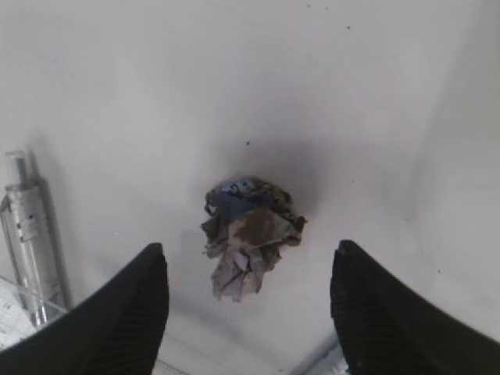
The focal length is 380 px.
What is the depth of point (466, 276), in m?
0.152
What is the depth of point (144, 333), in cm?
9.6
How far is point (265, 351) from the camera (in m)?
0.158
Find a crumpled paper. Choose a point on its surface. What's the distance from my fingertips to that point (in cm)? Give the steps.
Where the fingertips would meet: at (247, 253), depth ≈ 12.1 cm
Crumpled paper: at (250, 235), depth ≈ 12.3 cm
Forward = object depth - fingertip depth = 12.3 - 12.1 = 0.2 cm
Right of the fingertips ≈ 0.1 cm
Down from the fingertips ≈ -0.5 cm
Total distance = √(forward² + right² + down²) = √(0.2² + 0.1² + (-0.5)²) = 0.5 cm
